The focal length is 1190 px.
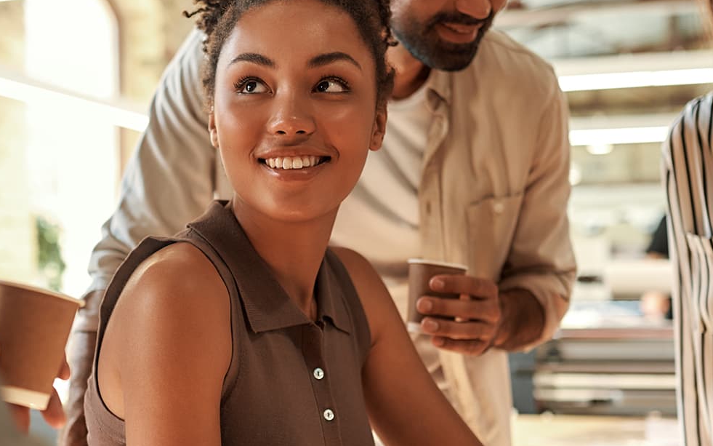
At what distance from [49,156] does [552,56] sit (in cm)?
1170

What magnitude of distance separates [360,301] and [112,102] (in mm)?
1402

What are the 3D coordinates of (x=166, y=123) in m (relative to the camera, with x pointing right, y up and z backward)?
(-0.35, 0.18, -2.18)

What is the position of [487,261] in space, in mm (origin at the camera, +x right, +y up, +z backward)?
(260, -77, -2408)

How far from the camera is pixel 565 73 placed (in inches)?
122

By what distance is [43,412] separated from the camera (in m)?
1.49

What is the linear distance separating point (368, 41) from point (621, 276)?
5.25 metres

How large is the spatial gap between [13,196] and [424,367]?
290 inches

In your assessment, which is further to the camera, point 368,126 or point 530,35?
point 530,35

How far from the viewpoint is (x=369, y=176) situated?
233 centimetres

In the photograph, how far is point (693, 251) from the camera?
2264 mm

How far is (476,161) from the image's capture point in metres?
2.36

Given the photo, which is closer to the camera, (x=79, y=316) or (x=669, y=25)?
(x=79, y=316)

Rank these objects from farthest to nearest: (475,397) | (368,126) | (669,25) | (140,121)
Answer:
(669,25) → (140,121) → (475,397) → (368,126)

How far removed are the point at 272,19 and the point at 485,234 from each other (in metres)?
0.95

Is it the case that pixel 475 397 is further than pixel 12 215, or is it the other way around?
pixel 12 215

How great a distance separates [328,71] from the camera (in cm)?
157

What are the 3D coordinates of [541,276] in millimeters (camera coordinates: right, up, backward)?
(374, -110, -2450)

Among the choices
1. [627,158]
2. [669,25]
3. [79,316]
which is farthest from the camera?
[627,158]

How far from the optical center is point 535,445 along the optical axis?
3678 mm

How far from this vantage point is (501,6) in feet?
7.38

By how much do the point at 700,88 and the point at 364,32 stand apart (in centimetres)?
2013

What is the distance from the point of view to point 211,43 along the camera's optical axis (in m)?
1.64
